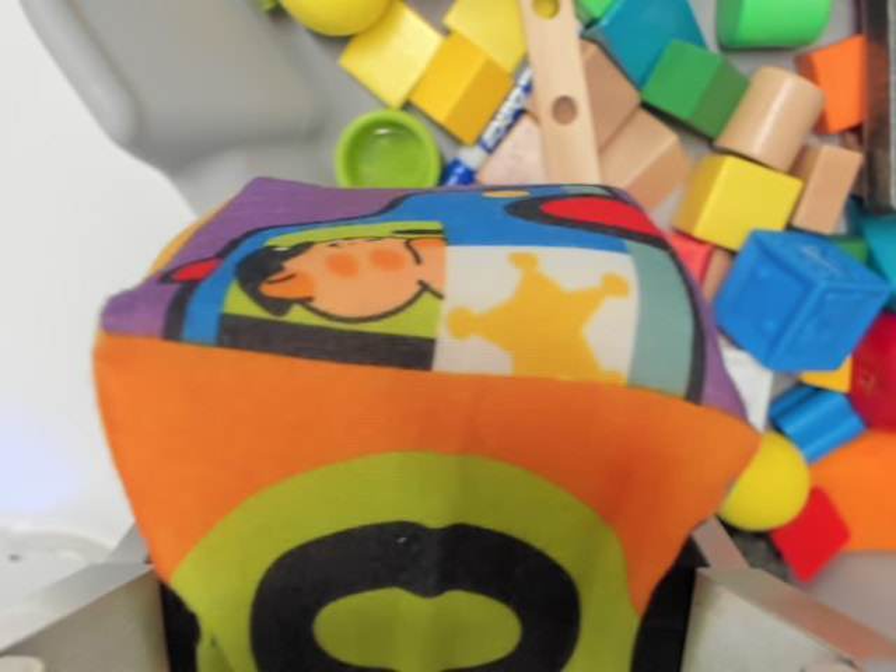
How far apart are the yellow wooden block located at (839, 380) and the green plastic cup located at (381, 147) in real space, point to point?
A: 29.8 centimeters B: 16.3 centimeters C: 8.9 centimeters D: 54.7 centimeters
A
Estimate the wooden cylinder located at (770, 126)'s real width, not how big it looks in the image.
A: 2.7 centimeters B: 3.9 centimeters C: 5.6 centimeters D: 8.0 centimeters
B
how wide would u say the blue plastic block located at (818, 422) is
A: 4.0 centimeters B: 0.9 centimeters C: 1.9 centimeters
A
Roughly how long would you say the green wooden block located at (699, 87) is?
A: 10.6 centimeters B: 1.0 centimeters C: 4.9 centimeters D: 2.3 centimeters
C
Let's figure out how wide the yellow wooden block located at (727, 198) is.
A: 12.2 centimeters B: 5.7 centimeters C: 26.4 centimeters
B
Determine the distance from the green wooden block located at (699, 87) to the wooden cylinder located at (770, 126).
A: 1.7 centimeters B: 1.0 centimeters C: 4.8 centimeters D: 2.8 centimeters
C
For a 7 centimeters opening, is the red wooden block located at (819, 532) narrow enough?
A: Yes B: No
A
